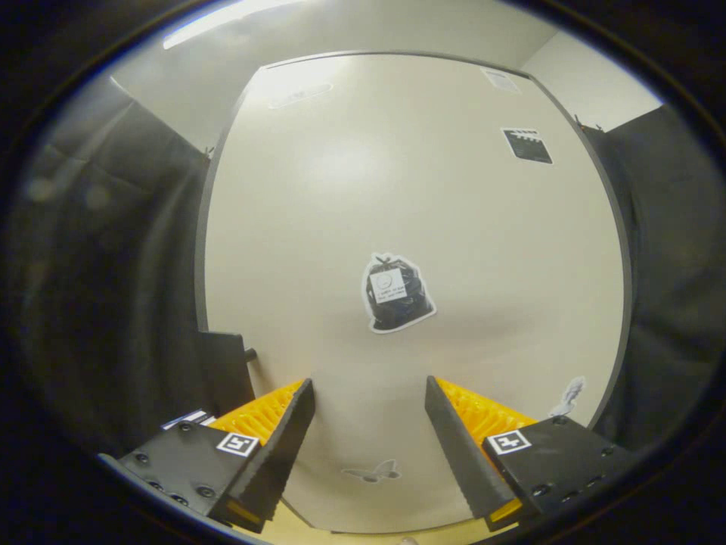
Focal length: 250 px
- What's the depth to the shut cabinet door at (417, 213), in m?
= 0.156
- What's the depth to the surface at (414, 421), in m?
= 0.136
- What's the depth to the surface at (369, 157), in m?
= 0.168
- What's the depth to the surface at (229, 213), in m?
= 0.180
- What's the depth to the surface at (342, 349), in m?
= 0.151
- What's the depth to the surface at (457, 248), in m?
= 0.149
